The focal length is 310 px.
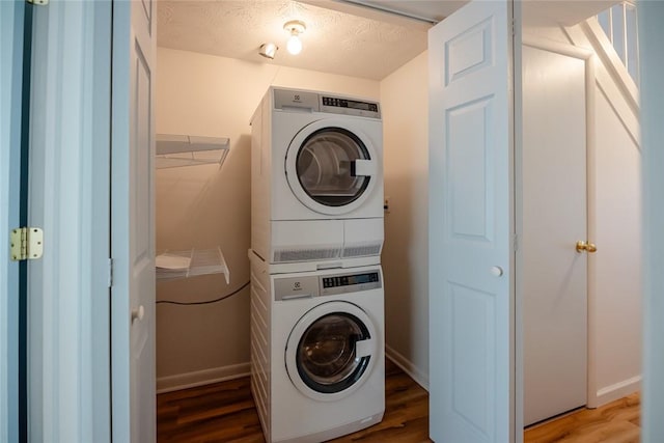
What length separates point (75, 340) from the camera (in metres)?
0.79

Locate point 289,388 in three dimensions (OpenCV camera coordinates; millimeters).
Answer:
(-209, 829, 1527)

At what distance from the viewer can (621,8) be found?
83.3 inches

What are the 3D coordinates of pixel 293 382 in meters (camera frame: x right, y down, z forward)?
(-0.19, 0.80, 1.53)

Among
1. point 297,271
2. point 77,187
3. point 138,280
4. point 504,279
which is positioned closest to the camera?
point 77,187

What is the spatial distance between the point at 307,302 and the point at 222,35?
1744 mm

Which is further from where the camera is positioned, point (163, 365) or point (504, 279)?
point (163, 365)

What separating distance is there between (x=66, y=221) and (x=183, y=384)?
1798 millimetres

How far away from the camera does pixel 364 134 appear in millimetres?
1668

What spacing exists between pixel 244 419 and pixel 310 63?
2.48m

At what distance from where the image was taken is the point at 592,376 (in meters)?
1.84

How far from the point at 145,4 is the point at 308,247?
1.14 m

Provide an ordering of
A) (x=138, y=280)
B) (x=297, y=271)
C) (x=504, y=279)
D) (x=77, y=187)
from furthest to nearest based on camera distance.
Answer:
(x=297, y=271) → (x=504, y=279) → (x=138, y=280) → (x=77, y=187)

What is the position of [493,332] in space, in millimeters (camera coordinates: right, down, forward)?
(670, 461, 1277)

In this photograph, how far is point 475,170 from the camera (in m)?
1.36

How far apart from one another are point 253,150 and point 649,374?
2.00m

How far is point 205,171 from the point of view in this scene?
2.20m

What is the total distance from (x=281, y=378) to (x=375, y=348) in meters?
0.52

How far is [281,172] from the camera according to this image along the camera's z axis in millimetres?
1517

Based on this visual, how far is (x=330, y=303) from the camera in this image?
62.7 inches

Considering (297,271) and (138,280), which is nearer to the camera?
(138,280)

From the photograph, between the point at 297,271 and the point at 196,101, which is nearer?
the point at 297,271

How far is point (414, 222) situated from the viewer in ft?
7.44
